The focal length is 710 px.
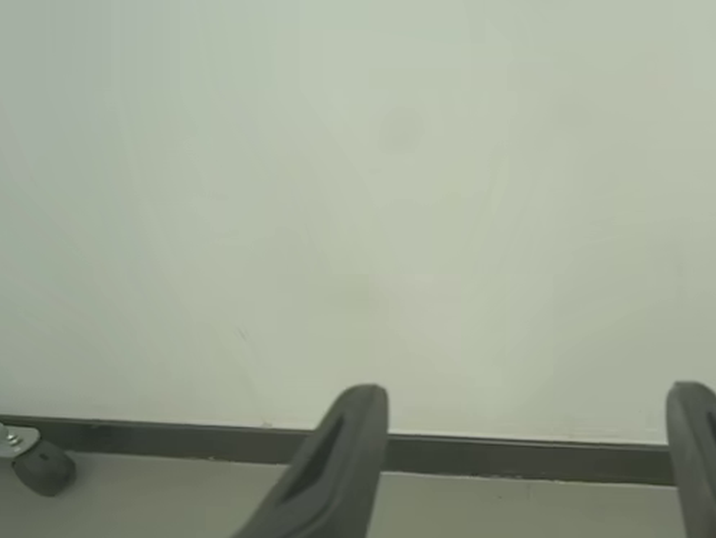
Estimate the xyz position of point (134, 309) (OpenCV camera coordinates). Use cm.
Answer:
(-20.1, 4.2, 73.8)

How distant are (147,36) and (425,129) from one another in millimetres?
204

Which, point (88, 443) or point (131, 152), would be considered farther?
point (88, 443)

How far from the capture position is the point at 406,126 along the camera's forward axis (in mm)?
513

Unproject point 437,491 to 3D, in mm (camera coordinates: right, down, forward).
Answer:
(70, 211, 667)

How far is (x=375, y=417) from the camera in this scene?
0.104 metres

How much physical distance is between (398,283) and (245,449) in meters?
0.305

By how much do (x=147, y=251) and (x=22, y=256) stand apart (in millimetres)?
145

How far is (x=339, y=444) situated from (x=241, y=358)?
630mm

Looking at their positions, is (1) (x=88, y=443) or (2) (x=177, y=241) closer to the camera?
(2) (x=177, y=241)

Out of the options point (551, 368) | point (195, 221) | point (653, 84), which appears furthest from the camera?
point (195, 221)

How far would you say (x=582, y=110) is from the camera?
0.450 m

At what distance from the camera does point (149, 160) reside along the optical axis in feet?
2.069

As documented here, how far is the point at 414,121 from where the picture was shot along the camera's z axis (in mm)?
510

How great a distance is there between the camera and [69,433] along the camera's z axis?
0.894 m

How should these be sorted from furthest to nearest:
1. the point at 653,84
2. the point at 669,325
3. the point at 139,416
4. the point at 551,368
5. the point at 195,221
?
the point at 139,416, the point at 195,221, the point at 551,368, the point at 669,325, the point at 653,84

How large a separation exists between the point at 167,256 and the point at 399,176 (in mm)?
243

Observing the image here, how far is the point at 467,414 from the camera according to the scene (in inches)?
25.10

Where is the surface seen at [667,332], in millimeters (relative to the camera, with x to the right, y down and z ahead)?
(229, 44, 503)

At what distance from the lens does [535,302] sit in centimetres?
54.2

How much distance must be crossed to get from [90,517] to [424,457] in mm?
365

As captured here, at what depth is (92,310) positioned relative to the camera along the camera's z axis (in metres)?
0.763

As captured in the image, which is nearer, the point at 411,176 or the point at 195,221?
the point at 411,176
